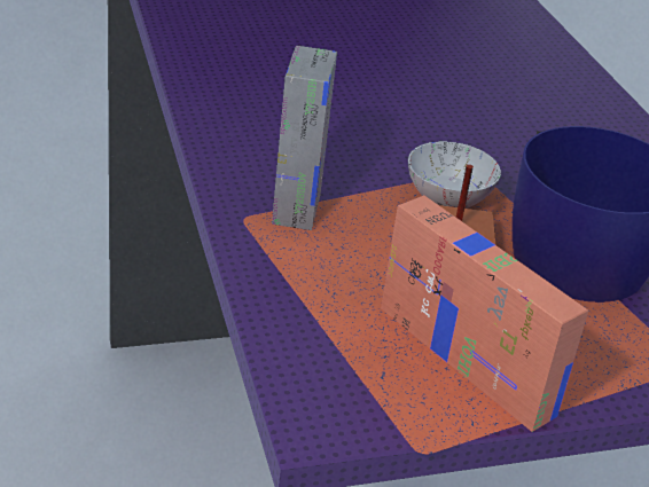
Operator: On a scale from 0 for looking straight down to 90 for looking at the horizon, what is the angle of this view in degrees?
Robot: 55°
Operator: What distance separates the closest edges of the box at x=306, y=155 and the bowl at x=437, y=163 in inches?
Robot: 3.1 inches
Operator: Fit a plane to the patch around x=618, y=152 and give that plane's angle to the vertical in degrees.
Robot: 1°
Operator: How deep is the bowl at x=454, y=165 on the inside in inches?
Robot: 1.1 inches
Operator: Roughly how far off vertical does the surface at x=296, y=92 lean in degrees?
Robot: 0°
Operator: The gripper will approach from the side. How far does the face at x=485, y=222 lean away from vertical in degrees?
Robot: 90°
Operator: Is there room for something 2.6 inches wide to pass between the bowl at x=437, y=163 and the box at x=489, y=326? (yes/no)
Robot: Yes
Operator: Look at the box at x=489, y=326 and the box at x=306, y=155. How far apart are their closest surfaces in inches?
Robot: 4.5 inches
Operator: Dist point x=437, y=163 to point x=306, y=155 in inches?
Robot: 7.0 inches
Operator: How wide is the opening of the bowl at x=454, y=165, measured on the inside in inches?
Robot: 3.3 inches
